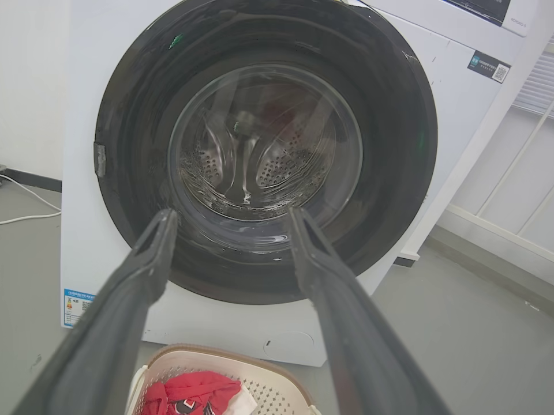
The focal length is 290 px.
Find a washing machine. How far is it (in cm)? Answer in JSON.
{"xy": [258, 107], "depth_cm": 43.7}
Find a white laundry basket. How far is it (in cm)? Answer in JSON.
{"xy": [281, 396], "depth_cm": 51.8}
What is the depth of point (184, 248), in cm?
47.4
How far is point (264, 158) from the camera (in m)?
0.494
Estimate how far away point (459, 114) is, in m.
0.417
